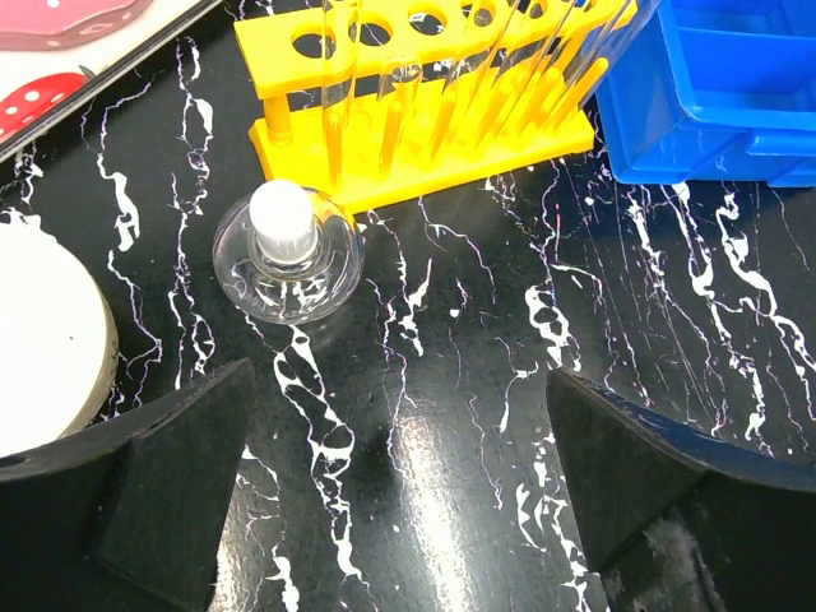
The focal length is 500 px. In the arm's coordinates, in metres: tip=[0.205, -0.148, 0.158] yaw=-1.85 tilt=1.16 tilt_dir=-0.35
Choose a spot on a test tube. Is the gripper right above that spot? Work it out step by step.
Test tube: at (341, 28)
Where the gripper would land: (360, 416)
Offset right in the picture ≈ -0.027 m
Offset up in the picture ≈ 0.170 m
Picture right, in the arm's axes = (cos(yaw), sin(yaw)) = (cos(-1.85), sin(-1.85)) = (-0.276, -0.961)
Picture up, in the arm's axes = (-sin(yaw), cos(yaw)) = (0.961, -0.276)
Move = offset right × picture right + offset up × picture up = -0.027 × (-0.276, -0.961) + 0.170 × (0.961, -0.276) = (0.171, -0.021) m
New position = tip + move = (0.205, -0.148) + (0.171, -0.021) = (0.376, -0.169) m
Distance to move = √(0.171² + (-0.021)²) = 0.172 m
Lined up (within 0.02 m)? 0.172 ≥ 0.02, so no
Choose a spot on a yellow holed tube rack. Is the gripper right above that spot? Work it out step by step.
Yellow holed tube rack: at (386, 168)
Where the gripper would land: (360, 416)
Offset right in the picture ≈ 0.007 m
Offset up in the picture ≈ 0.149 m
Picture right, in the arm's axes = (cos(yaw), sin(yaw)) = (cos(-1.85), sin(-1.85)) = (-0.276, -0.961)
Picture up, in the arm's axes = (-sin(yaw), cos(yaw)) = (0.961, -0.276)
Move = offset right × picture right + offset up × picture up = 0.007 × (-0.276, -0.961) + 0.149 × (0.961, -0.276) = (0.141, -0.048) m
New position = tip + move = (0.205, -0.148) + (0.141, -0.048) = (0.346, -0.196) m
Distance to move = √(0.141² + (-0.048)²) = 0.149 m
Lined up (within 0.02 m)? 0.149 ≥ 0.02, so no
